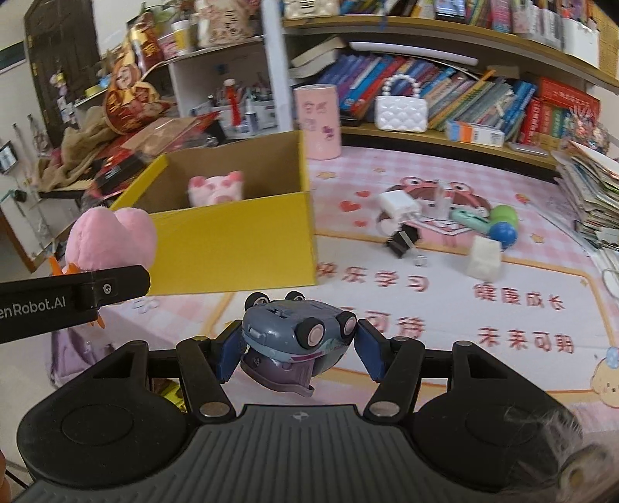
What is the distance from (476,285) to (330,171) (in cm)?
36.7

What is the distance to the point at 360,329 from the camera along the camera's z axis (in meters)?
0.121

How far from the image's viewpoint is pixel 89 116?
845mm

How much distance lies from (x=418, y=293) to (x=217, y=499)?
1.014 feet

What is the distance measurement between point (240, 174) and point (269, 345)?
1.218 feet

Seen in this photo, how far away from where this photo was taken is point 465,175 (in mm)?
519

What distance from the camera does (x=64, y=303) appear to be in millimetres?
80

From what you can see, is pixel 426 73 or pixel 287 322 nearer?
pixel 287 322

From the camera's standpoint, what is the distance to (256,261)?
30.4 cm

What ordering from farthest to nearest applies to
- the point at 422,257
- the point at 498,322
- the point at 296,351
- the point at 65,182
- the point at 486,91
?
1. the point at 65,182
2. the point at 486,91
3. the point at 422,257
4. the point at 498,322
5. the point at 296,351

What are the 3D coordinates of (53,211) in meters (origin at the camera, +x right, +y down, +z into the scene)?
(-2.196, -0.407, 1.881)

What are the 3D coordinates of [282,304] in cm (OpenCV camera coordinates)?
(-0.7, 2.1, 12.6)

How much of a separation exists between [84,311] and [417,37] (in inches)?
31.97

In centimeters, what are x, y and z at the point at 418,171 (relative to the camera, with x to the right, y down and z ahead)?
(24.6, -17.5, 54.2)

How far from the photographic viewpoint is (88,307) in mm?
91

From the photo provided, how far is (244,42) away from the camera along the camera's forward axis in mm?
623

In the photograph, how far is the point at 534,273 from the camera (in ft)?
0.970

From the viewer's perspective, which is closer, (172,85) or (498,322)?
(498,322)

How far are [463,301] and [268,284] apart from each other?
0.225 m

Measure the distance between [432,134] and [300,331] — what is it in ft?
2.243

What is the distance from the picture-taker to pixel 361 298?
309 millimetres

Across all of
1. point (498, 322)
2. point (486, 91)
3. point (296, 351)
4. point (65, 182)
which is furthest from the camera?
point (65, 182)

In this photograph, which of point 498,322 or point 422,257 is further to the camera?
point 422,257
